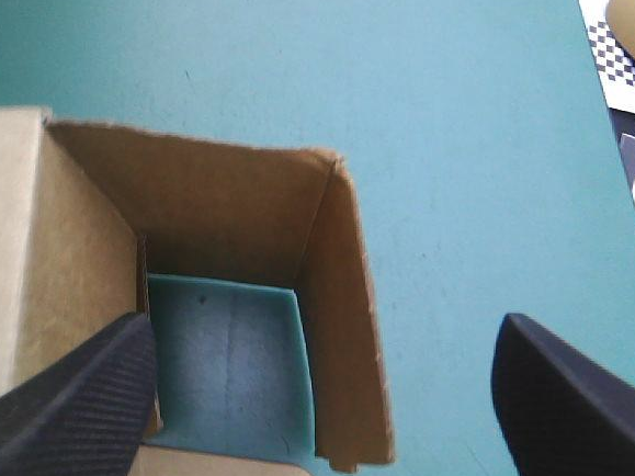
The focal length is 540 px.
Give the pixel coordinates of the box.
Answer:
(230, 207)

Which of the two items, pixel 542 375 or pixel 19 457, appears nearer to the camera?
pixel 19 457

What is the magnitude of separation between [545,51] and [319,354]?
1.171ft

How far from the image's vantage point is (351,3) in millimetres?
463

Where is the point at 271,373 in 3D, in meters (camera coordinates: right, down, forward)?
(-0.029, 0.085, 0.348)

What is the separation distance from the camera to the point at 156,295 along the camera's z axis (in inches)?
13.80

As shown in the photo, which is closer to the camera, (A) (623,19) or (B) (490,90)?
(B) (490,90)

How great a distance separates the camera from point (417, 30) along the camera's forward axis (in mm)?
466

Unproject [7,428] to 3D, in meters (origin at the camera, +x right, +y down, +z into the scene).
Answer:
(-0.043, 0.026, 0.077)

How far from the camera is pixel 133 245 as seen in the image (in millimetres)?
300

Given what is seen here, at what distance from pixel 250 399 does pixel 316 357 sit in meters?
0.05

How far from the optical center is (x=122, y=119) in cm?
38.7

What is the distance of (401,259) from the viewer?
1.285ft

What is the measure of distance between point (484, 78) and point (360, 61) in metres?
0.11

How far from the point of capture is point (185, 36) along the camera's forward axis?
1.380ft

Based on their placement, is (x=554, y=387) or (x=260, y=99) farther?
(x=260, y=99)

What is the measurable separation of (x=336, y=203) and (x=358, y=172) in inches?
7.14

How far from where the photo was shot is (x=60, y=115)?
0.38 metres
